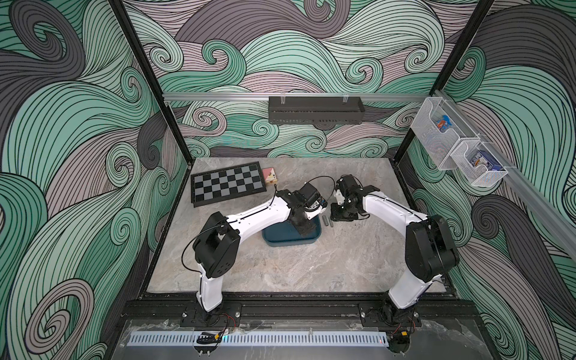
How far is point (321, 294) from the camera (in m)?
0.814
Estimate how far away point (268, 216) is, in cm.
55.7
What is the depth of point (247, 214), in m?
0.532
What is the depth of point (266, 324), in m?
0.740
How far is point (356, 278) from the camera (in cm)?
82.8
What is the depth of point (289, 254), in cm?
89.1
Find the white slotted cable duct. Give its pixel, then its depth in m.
(314, 337), 0.708 m
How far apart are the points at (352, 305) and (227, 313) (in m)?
0.436
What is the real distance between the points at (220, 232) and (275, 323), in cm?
42.8
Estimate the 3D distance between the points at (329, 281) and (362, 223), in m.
0.303
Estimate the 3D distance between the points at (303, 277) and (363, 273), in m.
0.236
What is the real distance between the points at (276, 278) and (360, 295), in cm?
31.9
